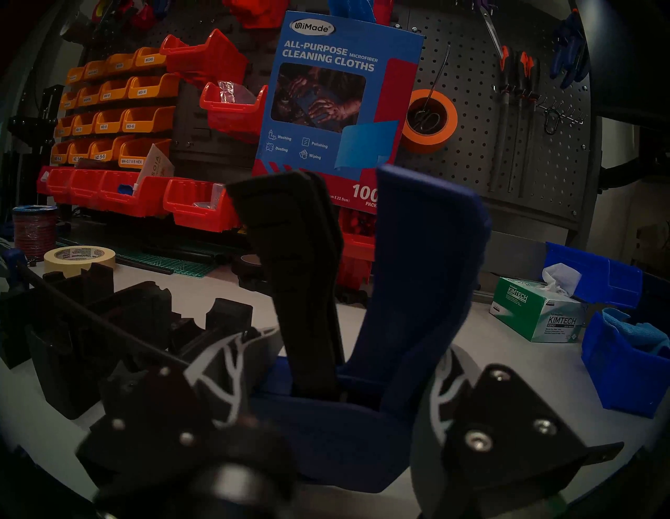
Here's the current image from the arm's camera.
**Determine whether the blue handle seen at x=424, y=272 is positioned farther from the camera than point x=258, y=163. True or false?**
false

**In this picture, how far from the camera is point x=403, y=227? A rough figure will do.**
8 cm

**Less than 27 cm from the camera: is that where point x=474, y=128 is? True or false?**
false

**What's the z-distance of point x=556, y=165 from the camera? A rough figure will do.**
46 cm

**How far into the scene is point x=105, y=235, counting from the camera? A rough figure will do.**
54 cm

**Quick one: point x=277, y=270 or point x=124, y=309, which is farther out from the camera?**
point x=124, y=309

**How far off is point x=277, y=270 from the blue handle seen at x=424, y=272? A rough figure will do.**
5 cm

